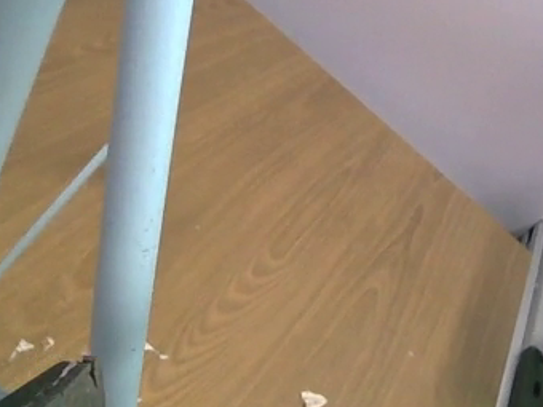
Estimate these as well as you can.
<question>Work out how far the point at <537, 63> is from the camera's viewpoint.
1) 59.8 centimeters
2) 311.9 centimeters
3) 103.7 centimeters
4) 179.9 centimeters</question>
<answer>1)</answer>
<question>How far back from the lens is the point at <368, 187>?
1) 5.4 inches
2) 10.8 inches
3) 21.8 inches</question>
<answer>3)</answer>
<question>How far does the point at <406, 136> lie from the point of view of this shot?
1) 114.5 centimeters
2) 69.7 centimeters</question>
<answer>2)</answer>
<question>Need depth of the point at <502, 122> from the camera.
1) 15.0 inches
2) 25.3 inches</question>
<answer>2)</answer>
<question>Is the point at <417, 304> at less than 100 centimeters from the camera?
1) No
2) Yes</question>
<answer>2)</answer>
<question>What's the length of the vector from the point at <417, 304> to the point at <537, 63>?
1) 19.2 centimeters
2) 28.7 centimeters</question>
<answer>2)</answer>
